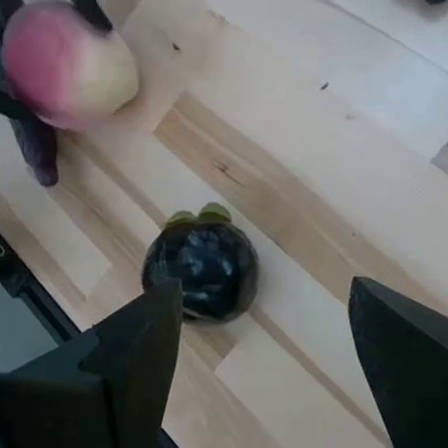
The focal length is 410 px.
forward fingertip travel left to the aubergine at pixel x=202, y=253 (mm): 97
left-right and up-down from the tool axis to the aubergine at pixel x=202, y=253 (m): 0.026 to the left, then 0.033 down
